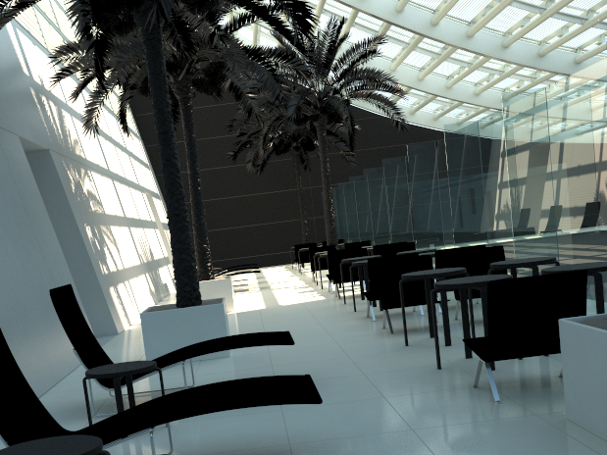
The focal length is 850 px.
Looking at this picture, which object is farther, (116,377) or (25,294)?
(25,294)

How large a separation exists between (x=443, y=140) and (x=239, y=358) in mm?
6962

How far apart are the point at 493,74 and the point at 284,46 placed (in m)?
6.49

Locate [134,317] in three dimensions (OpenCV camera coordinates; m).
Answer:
(-3.33, 1.76, 16.63)

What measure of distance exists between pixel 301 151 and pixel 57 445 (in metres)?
30.1

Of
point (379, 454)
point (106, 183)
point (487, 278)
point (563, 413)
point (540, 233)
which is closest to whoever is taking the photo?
point (379, 454)

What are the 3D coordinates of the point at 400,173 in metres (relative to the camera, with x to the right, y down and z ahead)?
(2.05, -1.12, 18.76)

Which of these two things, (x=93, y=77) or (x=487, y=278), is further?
(x=93, y=77)

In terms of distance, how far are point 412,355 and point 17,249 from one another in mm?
4746

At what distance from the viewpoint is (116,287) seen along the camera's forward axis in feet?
51.6

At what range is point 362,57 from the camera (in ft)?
75.2

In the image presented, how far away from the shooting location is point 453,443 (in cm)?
516

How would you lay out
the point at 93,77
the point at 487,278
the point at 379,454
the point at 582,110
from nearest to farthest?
1. the point at 379,454
2. the point at 487,278
3. the point at 582,110
4. the point at 93,77

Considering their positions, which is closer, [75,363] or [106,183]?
[75,363]

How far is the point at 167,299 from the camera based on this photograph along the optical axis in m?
22.0

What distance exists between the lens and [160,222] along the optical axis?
3000cm

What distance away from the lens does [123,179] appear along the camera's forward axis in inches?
913

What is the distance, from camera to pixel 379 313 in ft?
42.4

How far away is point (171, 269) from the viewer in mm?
27481

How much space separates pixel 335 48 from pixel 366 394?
17.1m

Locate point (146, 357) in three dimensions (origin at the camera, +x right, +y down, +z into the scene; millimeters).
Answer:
(-1859, 1534, 9946)

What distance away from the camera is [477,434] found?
531cm

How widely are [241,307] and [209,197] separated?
18643 millimetres
